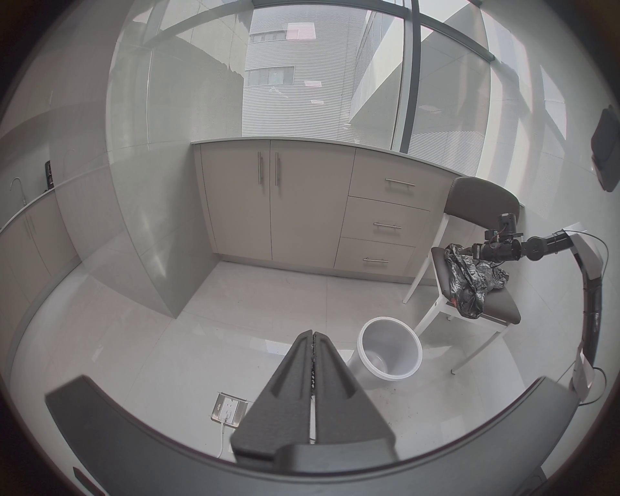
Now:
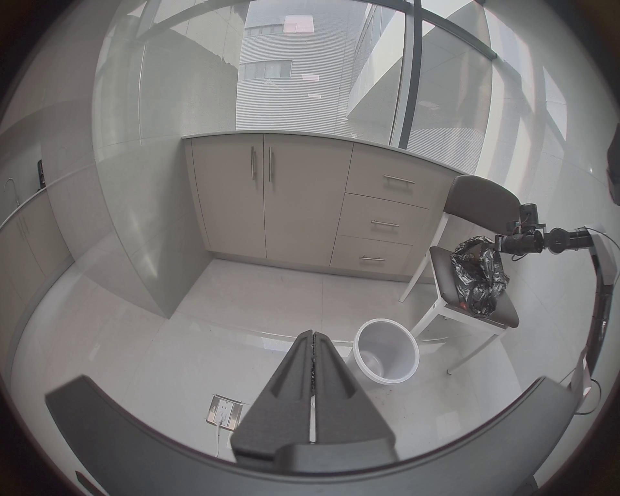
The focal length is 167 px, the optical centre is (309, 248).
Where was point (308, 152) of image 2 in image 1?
[312, 157]
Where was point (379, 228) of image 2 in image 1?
[382, 230]
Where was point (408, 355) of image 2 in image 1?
[411, 353]
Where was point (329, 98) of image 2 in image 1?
[332, 105]
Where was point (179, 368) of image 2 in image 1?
[185, 366]
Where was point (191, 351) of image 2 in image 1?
[197, 350]
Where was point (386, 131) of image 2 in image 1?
[388, 135]
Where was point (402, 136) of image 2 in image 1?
[403, 140]
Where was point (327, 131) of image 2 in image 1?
[330, 137]
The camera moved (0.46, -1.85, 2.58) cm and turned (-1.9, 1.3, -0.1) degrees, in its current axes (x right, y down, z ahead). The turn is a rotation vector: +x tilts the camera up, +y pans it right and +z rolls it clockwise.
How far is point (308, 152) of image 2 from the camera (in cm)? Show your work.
Match in image 1: (312, 157)
Lens distortion: too large to triangulate
Estimated depth ≈ 63.2 cm
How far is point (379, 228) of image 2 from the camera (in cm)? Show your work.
Match in image 1: (382, 230)
Lens distortion: small
With the camera's turn undone = (382, 230) rotated by (1.9, -1.3, 0.1) degrees = (378, 225)
Shift in y = 225 − 228 = -3 px, too small to triangulate
Estimated depth ≈ 81.0 cm
